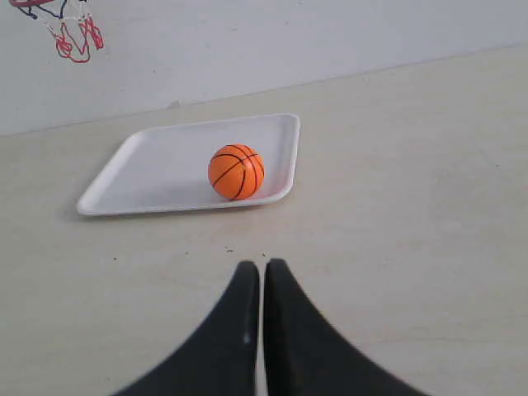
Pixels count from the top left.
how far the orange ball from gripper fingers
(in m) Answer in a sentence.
Distance is 0.298 m.
